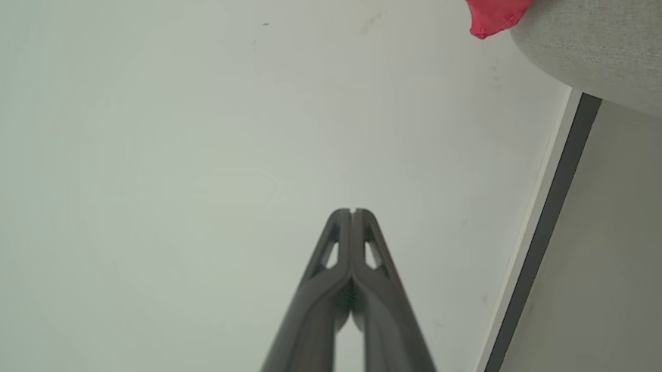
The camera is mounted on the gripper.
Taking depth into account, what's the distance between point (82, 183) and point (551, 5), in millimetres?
759 mm

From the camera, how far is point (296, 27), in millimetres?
589 mm

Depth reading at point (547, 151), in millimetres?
683 mm

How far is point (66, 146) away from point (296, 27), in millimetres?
448 mm

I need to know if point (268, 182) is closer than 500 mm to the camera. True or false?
false

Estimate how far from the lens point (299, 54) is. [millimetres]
605 mm

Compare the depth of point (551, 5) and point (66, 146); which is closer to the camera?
point (551, 5)

